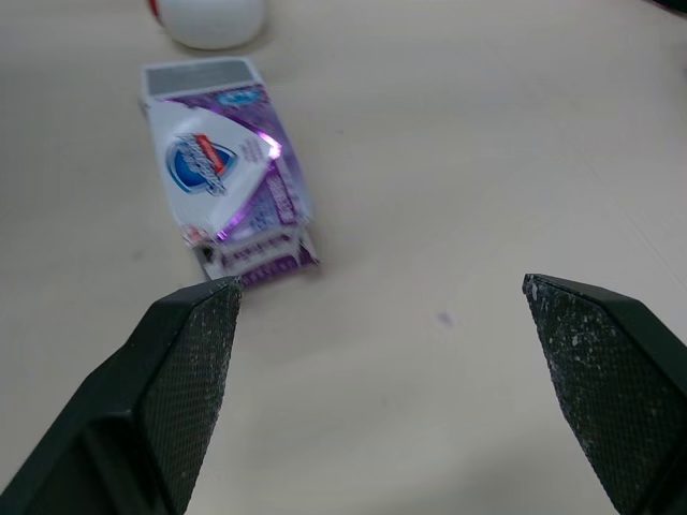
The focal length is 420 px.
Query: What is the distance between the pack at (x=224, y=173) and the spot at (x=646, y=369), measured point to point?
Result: Approximately 0.162 meters.
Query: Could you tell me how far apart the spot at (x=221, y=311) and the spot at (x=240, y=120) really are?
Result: Approximately 0.133 meters.
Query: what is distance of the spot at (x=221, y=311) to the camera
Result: Approximately 0.089 meters.
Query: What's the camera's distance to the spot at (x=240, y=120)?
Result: Approximately 0.196 meters.
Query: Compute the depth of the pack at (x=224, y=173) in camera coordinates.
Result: Approximately 0.180 meters.
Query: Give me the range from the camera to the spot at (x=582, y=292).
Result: Approximately 0.083 meters.
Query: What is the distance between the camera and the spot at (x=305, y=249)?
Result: Approximately 0.185 meters.
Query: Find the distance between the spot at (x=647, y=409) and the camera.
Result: Approximately 0.063 meters.
